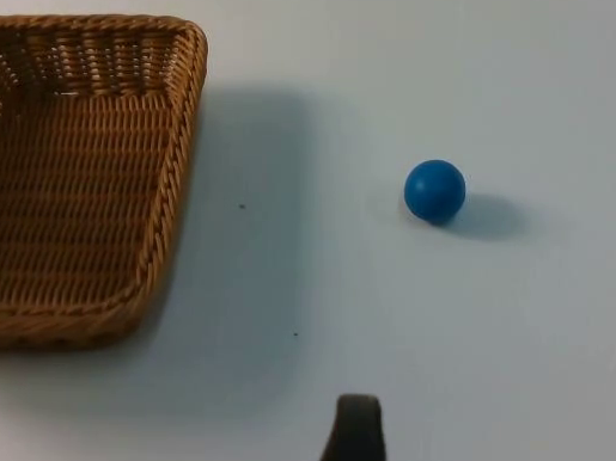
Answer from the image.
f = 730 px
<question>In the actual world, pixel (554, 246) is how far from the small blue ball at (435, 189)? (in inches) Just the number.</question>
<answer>3.7</answer>
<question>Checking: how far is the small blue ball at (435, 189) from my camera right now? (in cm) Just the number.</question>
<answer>49.5</answer>
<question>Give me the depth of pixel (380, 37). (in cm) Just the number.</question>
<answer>68.2</answer>
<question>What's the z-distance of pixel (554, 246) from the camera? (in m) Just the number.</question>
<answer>0.505</answer>
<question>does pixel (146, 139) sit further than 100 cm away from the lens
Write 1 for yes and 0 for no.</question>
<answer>0</answer>
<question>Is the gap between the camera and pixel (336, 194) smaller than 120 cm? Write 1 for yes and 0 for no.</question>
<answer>1</answer>
